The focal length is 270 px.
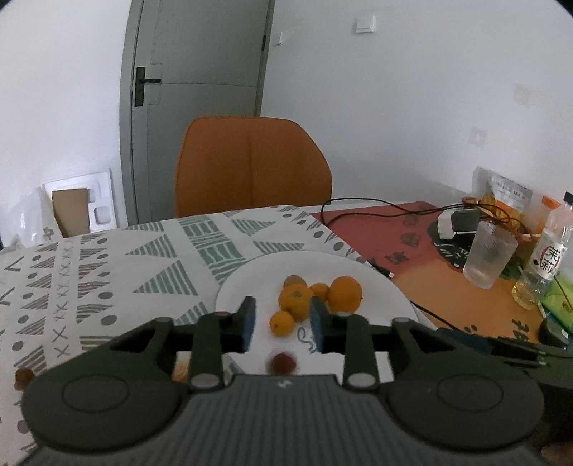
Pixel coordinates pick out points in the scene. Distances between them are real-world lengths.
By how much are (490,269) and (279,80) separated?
4.675 ft

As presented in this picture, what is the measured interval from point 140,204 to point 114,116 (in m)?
0.56

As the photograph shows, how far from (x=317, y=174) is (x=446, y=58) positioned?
0.58 m

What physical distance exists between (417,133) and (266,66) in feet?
3.75

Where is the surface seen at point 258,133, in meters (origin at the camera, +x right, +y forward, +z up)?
(-0.077, 0.728, 0.307)

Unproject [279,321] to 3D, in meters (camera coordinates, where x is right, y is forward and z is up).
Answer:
(-0.005, 0.242, -0.076)

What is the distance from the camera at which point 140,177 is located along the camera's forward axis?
4.505 ft

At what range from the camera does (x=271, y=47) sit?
1.34 metres

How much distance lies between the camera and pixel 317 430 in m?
0.04

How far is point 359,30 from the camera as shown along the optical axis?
784mm

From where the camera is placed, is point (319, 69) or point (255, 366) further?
point (319, 69)

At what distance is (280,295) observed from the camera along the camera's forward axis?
270mm

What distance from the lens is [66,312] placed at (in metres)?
0.21

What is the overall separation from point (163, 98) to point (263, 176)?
0.99 metres

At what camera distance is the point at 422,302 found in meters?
0.33

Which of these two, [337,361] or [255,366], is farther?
[337,361]

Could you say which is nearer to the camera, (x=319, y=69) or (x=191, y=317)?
(x=191, y=317)

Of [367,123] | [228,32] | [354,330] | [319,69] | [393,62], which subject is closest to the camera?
[354,330]

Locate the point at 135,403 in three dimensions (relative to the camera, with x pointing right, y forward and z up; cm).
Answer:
(-3.4, 4.5, -3.7)

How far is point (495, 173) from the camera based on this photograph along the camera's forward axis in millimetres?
542

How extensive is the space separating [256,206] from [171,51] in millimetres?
1142

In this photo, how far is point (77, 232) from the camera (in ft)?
4.01

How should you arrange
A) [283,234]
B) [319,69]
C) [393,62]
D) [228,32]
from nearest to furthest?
[283,234] → [393,62] → [319,69] → [228,32]
